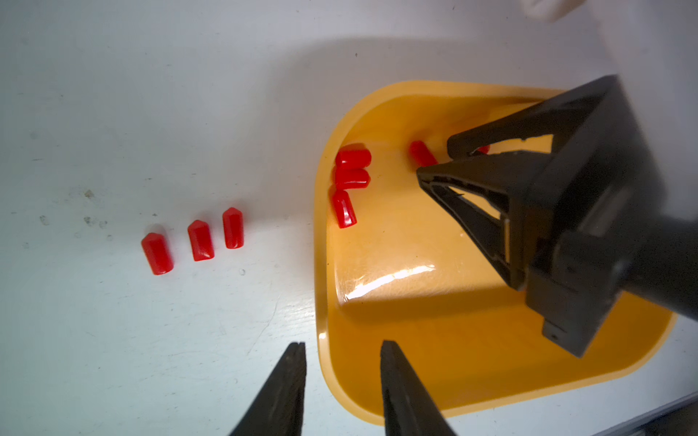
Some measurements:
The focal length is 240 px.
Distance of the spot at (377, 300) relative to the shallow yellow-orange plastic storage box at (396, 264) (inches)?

A straight line from the shallow yellow-orange plastic storage box at (396, 264) to the spot at (377, 300) would be 1.2 in long.

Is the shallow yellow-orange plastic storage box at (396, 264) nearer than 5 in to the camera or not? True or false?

False

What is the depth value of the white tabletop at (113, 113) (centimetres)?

The white tabletop at (113, 113) has a depth from the camera of 14.2 cm.

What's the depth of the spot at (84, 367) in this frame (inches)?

The depth of the spot at (84, 367) is 6.1 in.

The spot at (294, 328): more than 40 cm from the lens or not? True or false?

False

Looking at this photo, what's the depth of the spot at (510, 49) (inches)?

From the viewpoint of this photo, the spot at (510, 49) is 7.3 in away.

